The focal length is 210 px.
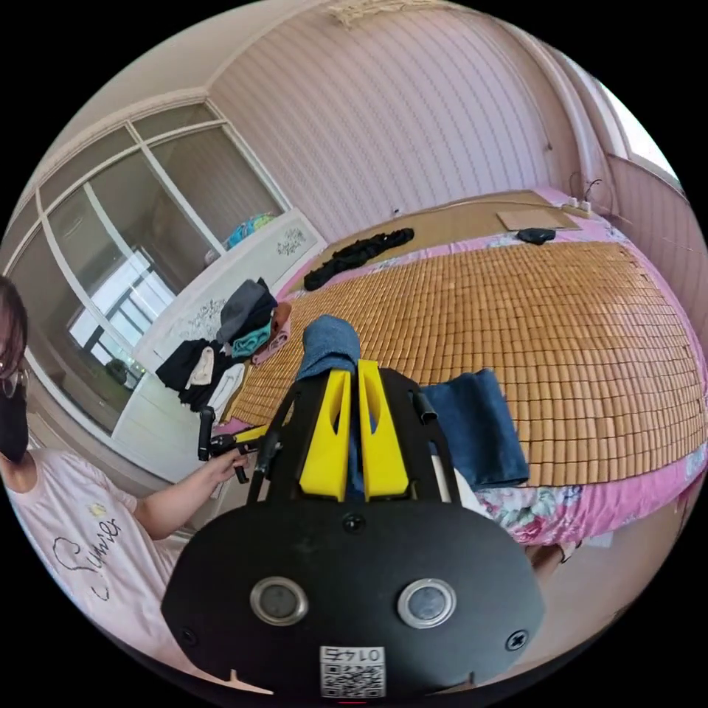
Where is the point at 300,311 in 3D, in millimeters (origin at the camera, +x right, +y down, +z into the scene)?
(-314, -286, 1145)

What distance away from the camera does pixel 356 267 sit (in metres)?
1.169

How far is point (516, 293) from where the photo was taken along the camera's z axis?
18.95 inches

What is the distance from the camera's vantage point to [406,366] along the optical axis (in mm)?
530

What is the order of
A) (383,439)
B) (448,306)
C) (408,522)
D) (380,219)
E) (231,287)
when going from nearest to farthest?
1. (408,522)
2. (383,439)
3. (448,306)
4. (231,287)
5. (380,219)

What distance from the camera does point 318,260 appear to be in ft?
5.476

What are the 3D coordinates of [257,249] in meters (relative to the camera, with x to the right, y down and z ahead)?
(-0.801, -0.911, 1.437)

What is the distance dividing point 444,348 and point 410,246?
2.608ft

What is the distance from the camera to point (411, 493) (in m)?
0.057

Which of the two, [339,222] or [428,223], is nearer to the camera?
[428,223]

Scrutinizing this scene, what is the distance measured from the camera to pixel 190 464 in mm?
1054

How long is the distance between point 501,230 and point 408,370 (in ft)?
2.836

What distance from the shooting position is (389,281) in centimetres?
87.2

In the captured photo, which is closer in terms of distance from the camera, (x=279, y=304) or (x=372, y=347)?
(x=372, y=347)

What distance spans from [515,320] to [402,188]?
166.1 centimetres

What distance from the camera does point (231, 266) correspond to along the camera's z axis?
128.1 centimetres

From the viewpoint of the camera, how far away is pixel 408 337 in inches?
23.43

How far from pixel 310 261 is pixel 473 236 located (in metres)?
1.428

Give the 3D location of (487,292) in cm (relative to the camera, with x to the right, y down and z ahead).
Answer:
(41.1, -21.2, 53.9)

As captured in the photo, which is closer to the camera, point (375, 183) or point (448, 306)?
point (448, 306)

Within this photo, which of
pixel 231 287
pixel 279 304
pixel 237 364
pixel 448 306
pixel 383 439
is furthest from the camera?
pixel 231 287

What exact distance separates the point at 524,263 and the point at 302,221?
6.615 ft

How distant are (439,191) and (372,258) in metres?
0.997
